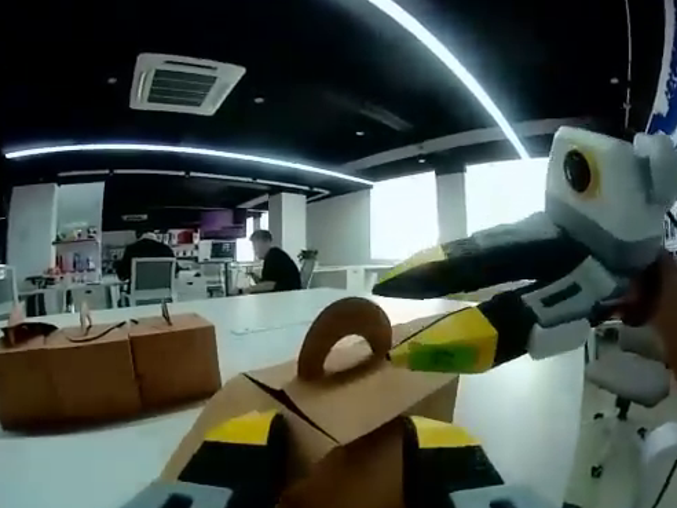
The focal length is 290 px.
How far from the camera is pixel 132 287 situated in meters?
2.11

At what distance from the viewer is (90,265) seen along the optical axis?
2.70m

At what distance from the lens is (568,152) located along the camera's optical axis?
0.372ft

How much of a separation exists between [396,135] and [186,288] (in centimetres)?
350.4

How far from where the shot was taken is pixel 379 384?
0.457ft

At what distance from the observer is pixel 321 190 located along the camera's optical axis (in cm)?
581.5

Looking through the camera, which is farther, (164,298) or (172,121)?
(172,121)

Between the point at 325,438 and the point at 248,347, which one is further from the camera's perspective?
the point at 248,347

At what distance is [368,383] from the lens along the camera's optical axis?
5.45 inches

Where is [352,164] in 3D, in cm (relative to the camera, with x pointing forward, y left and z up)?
(495.7, -25.5, 158.3)

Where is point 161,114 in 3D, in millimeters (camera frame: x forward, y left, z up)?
(2660, 2042, 1696)

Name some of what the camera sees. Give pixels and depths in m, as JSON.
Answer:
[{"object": "group", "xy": [102, 365], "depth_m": 0.194}]

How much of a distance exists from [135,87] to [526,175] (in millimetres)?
5013

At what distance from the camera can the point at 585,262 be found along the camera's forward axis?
11.6 cm

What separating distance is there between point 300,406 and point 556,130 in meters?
4.22

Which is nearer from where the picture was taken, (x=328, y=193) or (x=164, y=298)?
(x=164, y=298)

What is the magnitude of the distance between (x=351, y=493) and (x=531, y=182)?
476.9 cm

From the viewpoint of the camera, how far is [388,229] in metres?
5.26
